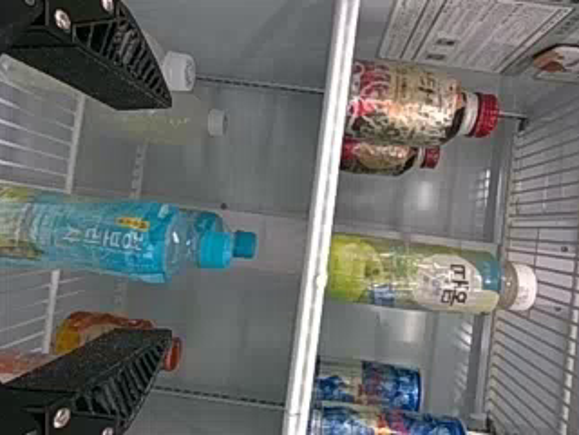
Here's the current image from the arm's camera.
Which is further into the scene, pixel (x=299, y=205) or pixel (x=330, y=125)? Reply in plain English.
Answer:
Pixel (x=299, y=205) is farther.
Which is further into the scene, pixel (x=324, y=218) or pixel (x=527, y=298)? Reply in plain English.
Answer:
Pixel (x=527, y=298) is farther.
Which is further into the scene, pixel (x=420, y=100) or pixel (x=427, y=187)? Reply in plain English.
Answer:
Pixel (x=427, y=187) is farther.
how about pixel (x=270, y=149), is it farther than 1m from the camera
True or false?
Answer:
False.
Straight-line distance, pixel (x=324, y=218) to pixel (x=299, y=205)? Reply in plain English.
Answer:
Looks like 0.352m.
